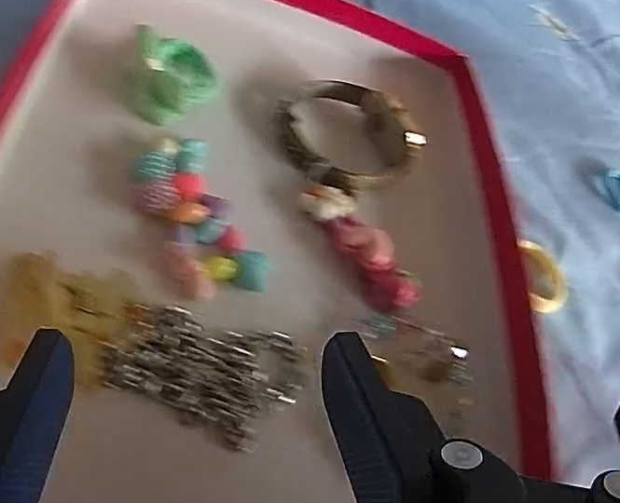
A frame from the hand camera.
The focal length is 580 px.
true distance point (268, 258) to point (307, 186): 43 millimeters
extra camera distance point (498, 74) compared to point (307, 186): 126 millimeters
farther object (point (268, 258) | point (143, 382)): point (268, 258)
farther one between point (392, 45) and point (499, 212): point (392, 45)
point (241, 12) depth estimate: 277 millimeters
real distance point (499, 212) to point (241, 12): 162 millimeters
